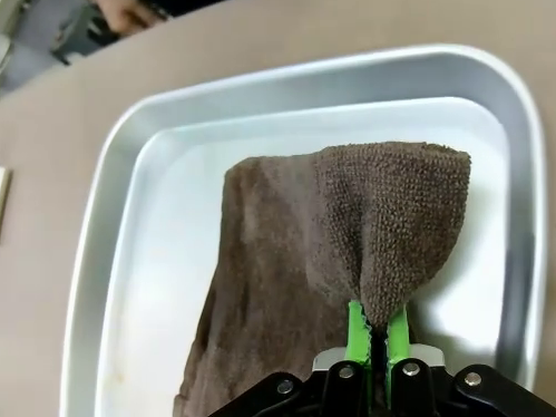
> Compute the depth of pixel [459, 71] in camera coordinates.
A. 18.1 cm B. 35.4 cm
A.
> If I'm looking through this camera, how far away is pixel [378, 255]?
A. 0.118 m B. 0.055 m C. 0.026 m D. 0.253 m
A.
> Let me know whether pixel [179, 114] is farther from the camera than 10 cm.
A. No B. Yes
B.
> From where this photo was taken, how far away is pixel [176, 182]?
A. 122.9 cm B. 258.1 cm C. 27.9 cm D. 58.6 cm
C.
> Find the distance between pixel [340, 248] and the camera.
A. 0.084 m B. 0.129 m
B.
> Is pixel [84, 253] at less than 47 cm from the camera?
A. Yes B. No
A.
